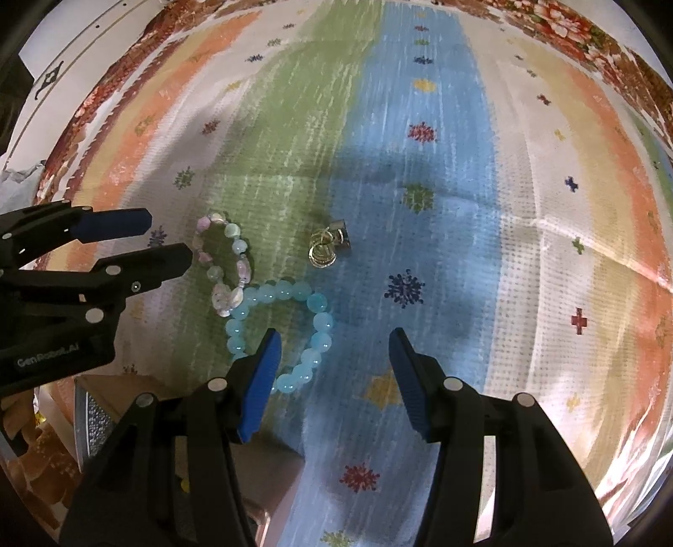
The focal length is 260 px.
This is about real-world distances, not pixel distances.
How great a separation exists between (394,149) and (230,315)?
15.7cm

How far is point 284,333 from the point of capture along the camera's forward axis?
14.6cm

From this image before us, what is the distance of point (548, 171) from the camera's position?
145 millimetres

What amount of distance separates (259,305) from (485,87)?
0.907ft

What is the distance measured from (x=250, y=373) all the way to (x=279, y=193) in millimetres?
122

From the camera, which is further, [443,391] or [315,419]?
[315,419]

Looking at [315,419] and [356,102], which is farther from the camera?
[356,102]

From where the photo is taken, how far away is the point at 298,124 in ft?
0.588

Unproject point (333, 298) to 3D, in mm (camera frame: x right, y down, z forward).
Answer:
(-2, 15, 147)

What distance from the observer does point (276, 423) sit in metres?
0.134

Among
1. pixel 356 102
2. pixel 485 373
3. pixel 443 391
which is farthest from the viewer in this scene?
pixel 356 102

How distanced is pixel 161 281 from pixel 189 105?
0.238 m

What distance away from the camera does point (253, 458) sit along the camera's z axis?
10.7 cm

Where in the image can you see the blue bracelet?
(321,342)

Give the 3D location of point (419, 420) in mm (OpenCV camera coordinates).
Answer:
(27, 49, 72)

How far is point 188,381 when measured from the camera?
146 mm

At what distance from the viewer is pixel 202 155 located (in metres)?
0.186

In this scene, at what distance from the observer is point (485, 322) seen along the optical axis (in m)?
0.131

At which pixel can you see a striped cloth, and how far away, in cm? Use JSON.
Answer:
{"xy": [420, 189], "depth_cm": 15.4}
